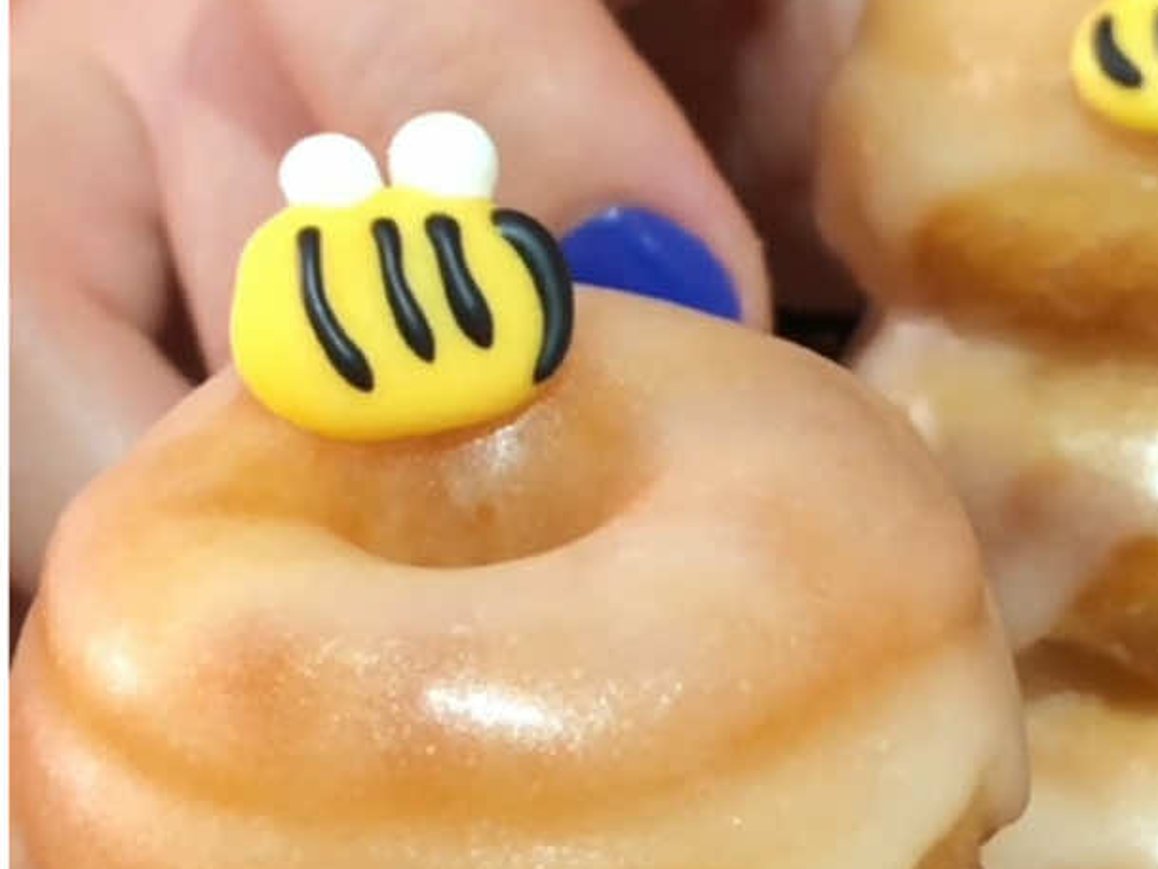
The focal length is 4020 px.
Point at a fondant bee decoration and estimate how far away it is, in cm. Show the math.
Location: (398, 289)
Endpoints: (231, 326), (558, 253)
Size in pixels = sqrt((558 - 231)**2 + (326 - 253)**2) = 335 px
True size ~ 2.0 cm
Distance from the camera = focal length * true size / size in pixels = 4020 * 2.0 / 335 = 24.0 cm
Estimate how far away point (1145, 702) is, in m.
0.34
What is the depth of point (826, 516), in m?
0.24
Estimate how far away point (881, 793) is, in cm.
23.7
